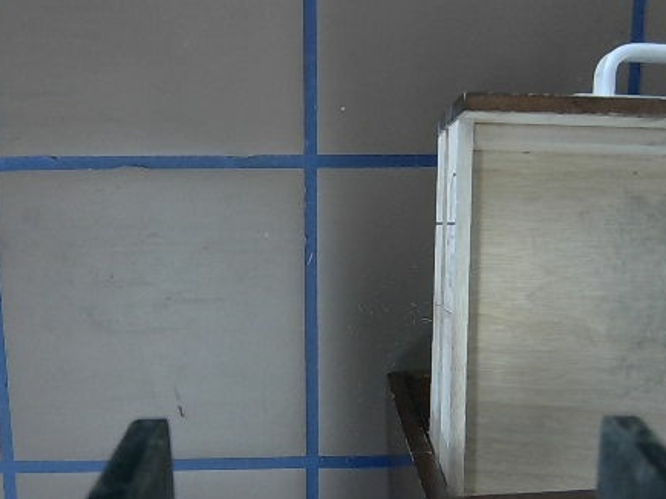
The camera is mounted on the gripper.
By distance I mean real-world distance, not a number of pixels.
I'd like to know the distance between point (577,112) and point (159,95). 30.0 centimetres
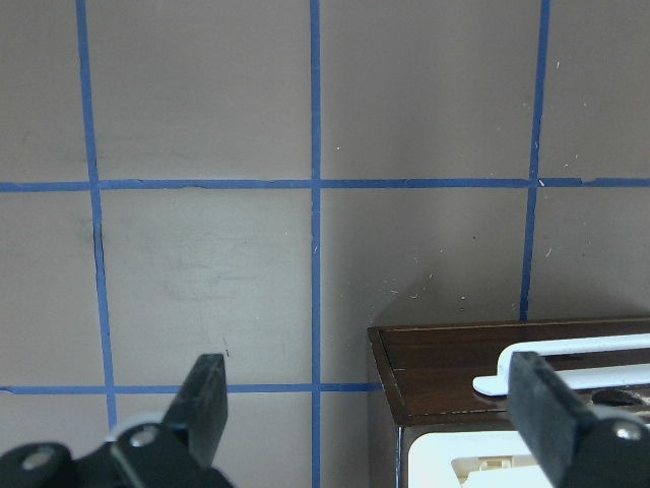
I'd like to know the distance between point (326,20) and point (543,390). 46.4 centimetres
